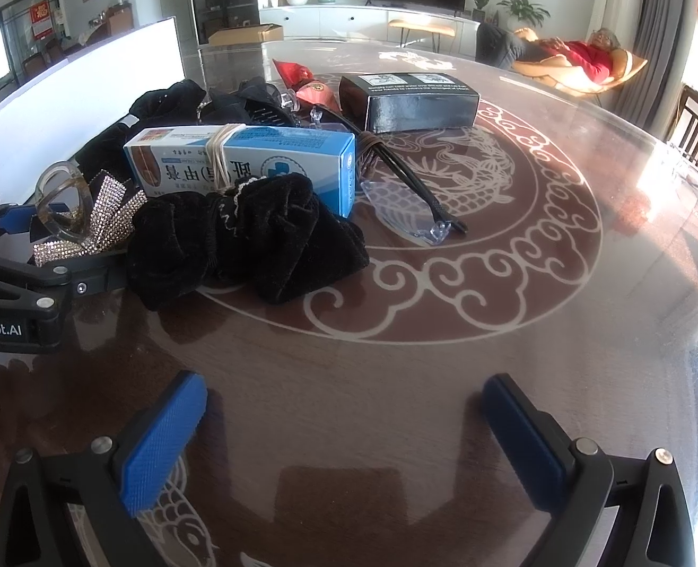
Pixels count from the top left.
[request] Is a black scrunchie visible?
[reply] Yes
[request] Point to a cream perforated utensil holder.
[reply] No cream perforated utensil holder in this image
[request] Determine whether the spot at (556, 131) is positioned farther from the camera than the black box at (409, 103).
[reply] Yes
